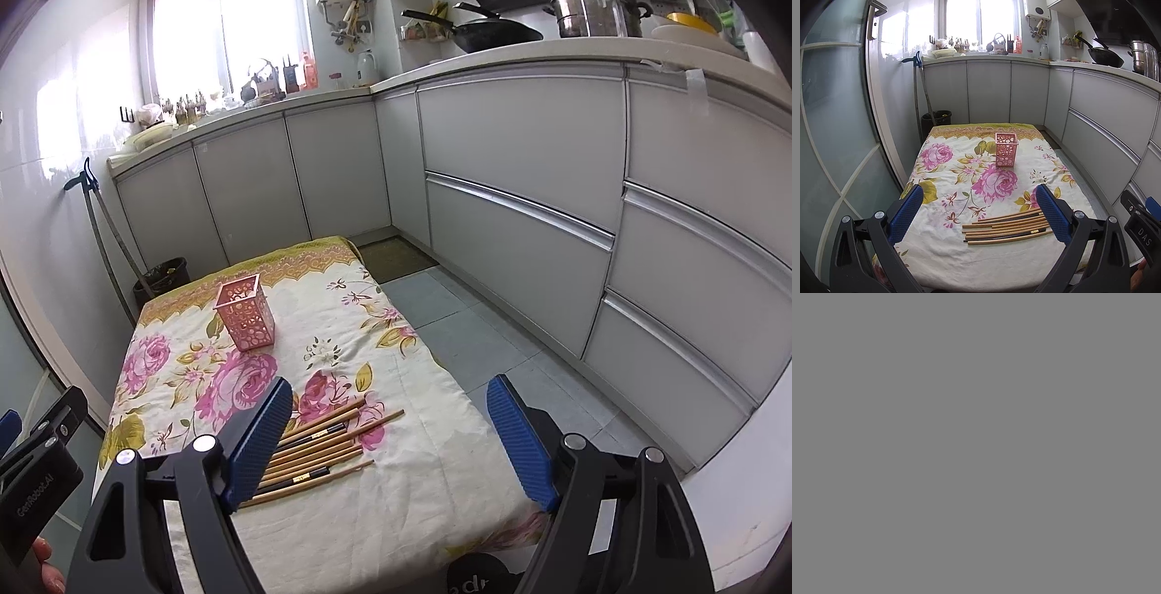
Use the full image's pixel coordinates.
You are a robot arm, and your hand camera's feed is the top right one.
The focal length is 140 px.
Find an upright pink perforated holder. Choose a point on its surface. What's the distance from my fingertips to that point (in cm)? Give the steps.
Where the fingertips would meet: pixel (980, 183), depth: about 13.1 cm
Upright pink perforated holder: pixel (1005, 152), depth: about 46.8 cm
Ahead = object depth - fingertip depth = 46.8 - 13.1 = 33.7 cm
Right of the fingertips: about 8.6 cm
Down from the fingertips: about -1.8 cm
Total distance = sqrt(ahead^2 + right^2 + down^2) = sqrt(33.7^2 + 8.6^2 + (-1.8)^2) = 34.8 cm
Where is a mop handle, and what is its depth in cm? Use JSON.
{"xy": [916, 90], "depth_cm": 76.8}
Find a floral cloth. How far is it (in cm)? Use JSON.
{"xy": [967, 180], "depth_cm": 44.3}
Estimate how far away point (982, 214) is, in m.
0.331
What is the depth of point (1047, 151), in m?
0.575
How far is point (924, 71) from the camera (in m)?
1.071
